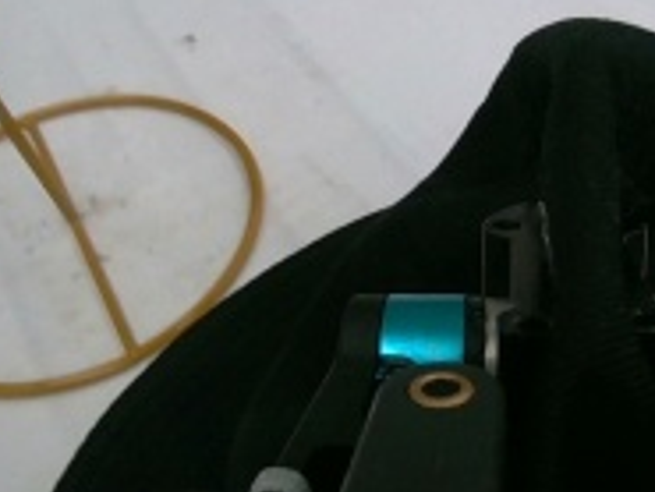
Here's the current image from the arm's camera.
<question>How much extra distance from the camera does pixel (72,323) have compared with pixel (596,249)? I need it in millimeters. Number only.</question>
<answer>238</answer>
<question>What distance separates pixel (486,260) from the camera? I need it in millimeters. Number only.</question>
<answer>109</answer>
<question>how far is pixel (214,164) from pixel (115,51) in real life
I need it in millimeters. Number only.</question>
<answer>107</answer>
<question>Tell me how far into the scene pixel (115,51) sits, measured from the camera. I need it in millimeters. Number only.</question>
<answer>429</answer>
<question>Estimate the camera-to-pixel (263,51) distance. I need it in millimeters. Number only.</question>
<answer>414</answer>
